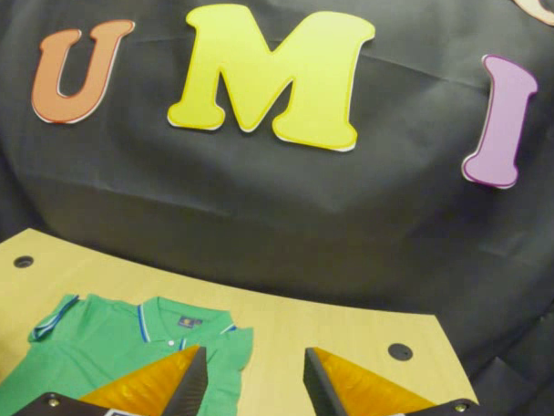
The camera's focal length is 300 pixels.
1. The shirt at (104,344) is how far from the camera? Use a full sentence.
Relative to the camera, the shirt at (104,344) sits at a depth of 0.342 m.
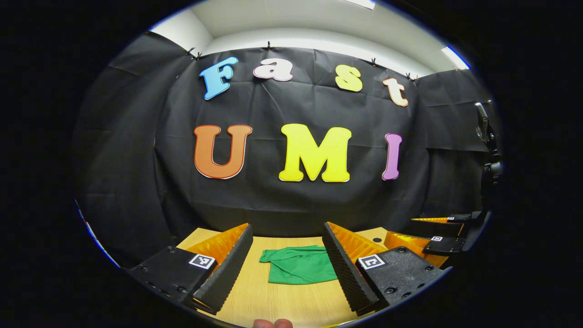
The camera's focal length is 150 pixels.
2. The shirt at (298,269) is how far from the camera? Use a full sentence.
Relative to the camera, the shirt at (298,269) sits at a depth of 0.391 m.
